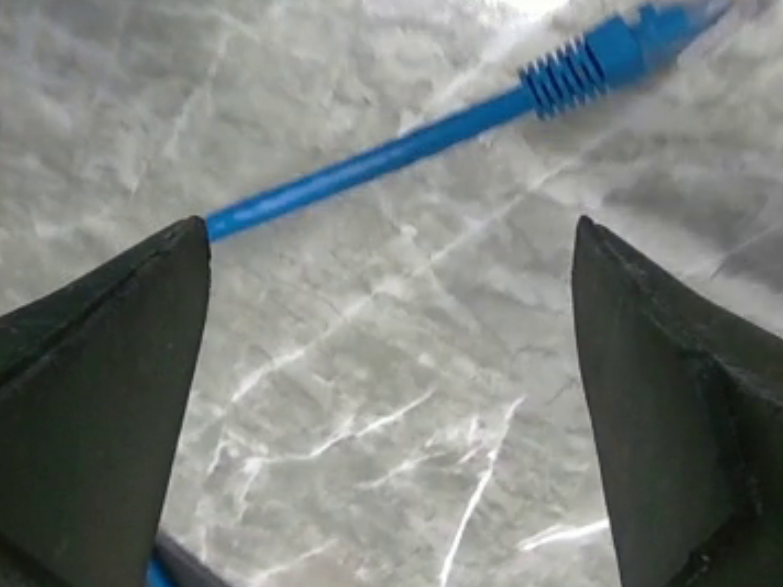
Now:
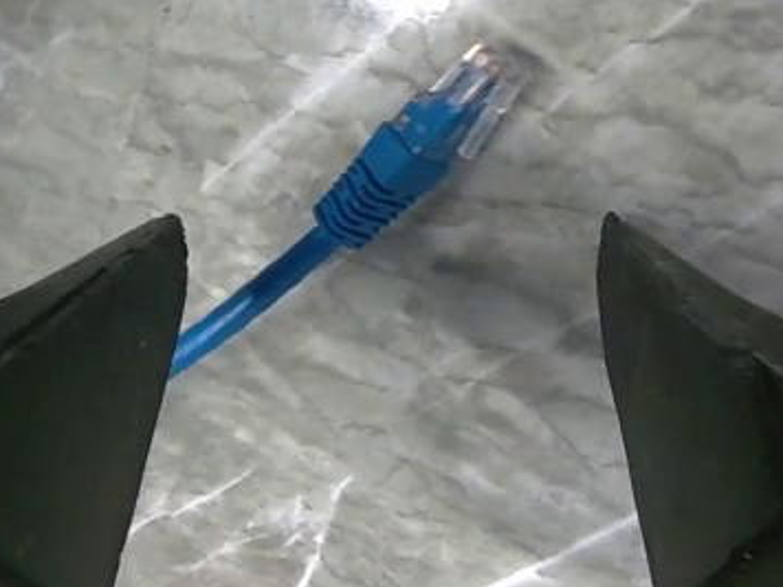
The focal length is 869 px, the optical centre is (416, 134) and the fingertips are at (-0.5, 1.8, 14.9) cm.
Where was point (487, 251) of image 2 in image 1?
[656, 185]
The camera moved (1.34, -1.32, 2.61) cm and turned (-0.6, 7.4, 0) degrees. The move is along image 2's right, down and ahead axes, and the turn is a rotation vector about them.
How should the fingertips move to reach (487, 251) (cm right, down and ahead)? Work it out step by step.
Same point in image 1: (656, 185)
Lens distortion: small
Corrected for the turn = (656, 185) rotated by (0.6, -7.4, 0) degrees = (539, 175)
Disparity in y = 175 − 251 = -76 px
Pixels from centre = 175 − 134 = 41 px
Depth = (focal length × move down − pixels from centre × move ahead) / disparity = (869 × (-1.32) − 41 × 2.61) / (-76) = (-1147.08 − 107.01) / (-76) = -1254.09 / (-76) = 16.5 cm
Right of the camera = (x − centre x) × depth / focal length = (487 − 416) × 16.5 / 869 = 1.3 cm
Down from the camera = (y − centre y) × depth / focal length = (251 − 134) × 16.5 / 869 = 2.2 cm
Offset = (right, down, depth) − fingertips = (1.3, 2.2, 16.5) − (-0.5, 1.8, 14.9) = (1.8, 0.4, 1.6) cm
Between the fingers? maybe
